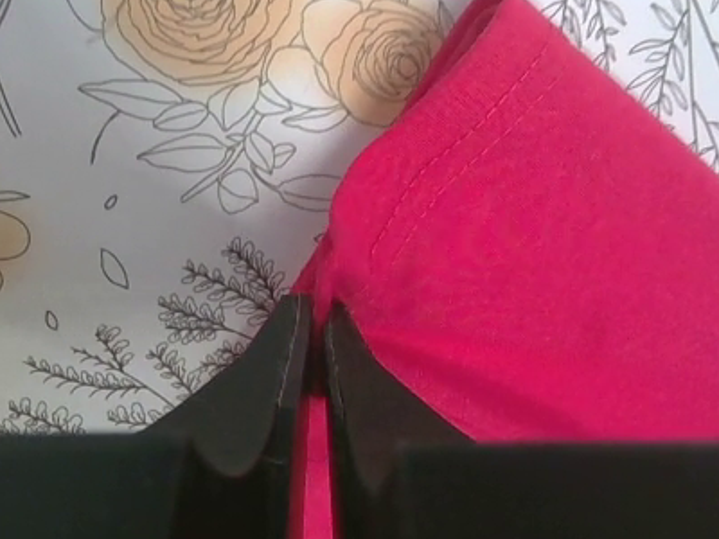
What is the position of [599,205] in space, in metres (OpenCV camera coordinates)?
(0.057, -0.015, 0.169)

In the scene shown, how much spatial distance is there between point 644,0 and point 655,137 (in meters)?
0.031

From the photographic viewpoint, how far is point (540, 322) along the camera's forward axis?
0.586ft

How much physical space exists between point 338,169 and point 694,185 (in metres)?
0.088

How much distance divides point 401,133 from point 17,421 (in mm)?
106

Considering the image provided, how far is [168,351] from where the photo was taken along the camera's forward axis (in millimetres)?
158

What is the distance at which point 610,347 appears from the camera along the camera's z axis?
0.614 ft

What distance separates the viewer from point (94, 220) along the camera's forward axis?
14.3cm

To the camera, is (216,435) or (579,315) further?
(579,315)

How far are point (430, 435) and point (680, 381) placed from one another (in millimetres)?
143

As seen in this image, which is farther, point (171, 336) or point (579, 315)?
point (579, 315)

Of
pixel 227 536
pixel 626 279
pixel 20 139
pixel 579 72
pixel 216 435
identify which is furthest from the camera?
pixel 626 279

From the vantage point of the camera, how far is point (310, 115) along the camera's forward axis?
147 millimetres

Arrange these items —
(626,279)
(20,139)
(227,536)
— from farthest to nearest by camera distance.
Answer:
(626,279)
(20,139)
(227,536)

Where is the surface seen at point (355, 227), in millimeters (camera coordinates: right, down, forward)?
(-1, -9, 156)

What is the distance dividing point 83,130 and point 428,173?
73mm

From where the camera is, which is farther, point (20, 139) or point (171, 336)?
point (171, 336)

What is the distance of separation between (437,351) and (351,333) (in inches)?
2.31

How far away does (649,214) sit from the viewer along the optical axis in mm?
173

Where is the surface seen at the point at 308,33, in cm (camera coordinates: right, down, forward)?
(-1.0, -4.8, 14.0)

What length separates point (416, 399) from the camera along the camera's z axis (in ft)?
0.303

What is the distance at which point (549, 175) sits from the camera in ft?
0.535

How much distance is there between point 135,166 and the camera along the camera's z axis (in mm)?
141
